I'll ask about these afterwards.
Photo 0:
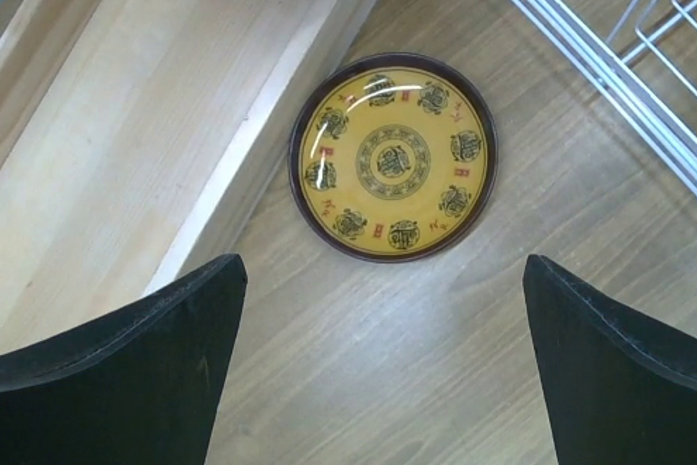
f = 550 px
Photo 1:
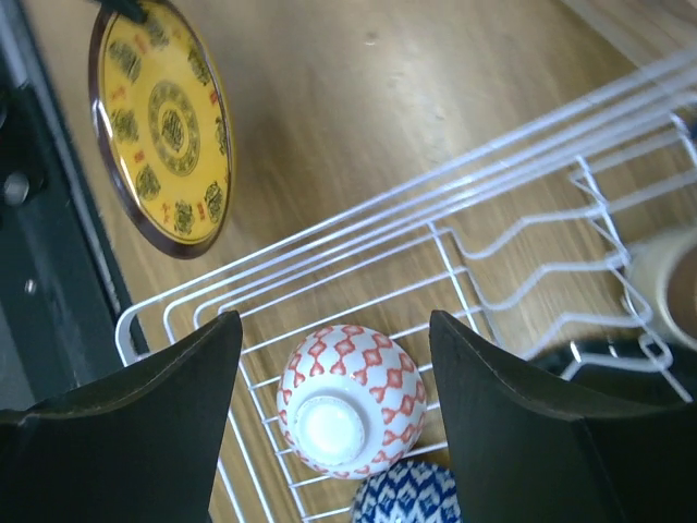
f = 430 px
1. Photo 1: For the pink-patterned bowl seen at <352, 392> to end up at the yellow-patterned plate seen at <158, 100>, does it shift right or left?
Left.
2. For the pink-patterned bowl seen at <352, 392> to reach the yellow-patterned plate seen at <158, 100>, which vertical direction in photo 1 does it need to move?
Up.
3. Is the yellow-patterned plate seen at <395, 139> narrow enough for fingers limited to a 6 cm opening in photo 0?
No.
